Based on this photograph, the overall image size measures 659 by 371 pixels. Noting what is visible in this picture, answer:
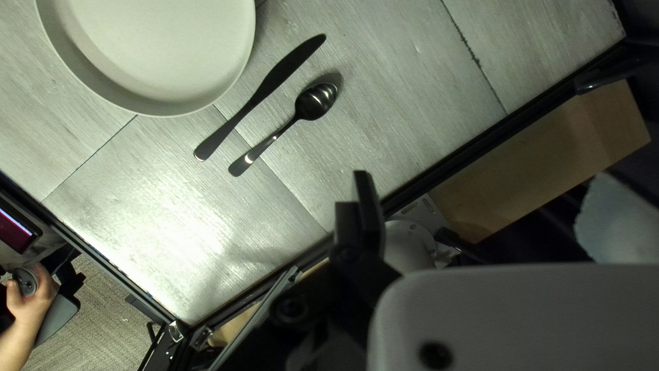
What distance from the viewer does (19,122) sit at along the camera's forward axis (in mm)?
503

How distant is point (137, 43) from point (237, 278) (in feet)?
1.228

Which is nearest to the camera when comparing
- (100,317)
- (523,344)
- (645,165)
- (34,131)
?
(523,344)

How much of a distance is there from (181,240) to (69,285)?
781 millimetres

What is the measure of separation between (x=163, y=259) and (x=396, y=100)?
43.5cm

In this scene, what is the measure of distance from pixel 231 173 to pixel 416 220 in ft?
0.934

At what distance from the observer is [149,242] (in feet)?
1.909

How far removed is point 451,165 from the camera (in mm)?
522

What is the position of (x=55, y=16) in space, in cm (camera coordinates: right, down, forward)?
(-32.2, -20.0, 44.3)

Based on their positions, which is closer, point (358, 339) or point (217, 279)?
point (358, 339)

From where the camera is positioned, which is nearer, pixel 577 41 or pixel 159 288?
pixel 577 41

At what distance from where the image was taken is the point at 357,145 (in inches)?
20.63

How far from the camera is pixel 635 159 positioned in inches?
22.67

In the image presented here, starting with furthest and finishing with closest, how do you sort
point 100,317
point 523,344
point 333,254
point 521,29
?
point 100,317
point 521,29
point 333,254
point 523,344

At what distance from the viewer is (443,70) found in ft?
1.589

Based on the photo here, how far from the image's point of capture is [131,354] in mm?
1989

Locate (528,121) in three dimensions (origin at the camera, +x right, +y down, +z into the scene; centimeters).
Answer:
(27.2, -8.3, 49.6)

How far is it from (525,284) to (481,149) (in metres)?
0.470

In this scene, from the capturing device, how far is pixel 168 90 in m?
0.486

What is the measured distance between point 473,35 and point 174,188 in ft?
1.507

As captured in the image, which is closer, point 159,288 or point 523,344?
point 523,344

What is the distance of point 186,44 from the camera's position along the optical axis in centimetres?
46.4

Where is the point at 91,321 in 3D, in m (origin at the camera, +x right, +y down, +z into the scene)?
(-1.193, 0.703, 1.894)
